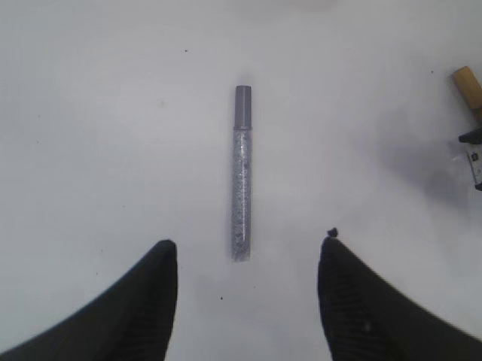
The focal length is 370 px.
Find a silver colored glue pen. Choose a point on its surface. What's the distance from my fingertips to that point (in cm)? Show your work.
Where the fingertips would meet: pixel (249, 277), depth: about 12.0 cm
Silver colored glue pen: pixel (242, 150), depth: about 27.0 cm
Ahead = object depth - fingertip depth = 27.0 - 12.0 = 15.0 cm
Right of the fingertips: about -0.2 cm
Down from the fingertips: about -4.9 cm
Total distance = sqrt(ahead^2 + right^2 + down^2) = sqrt(15.0^2 + (-0.2)^2 + (-4.9)^2) = 15.8 cm
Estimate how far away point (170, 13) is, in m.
0.272
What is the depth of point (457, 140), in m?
0.294
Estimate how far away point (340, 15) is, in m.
0.284
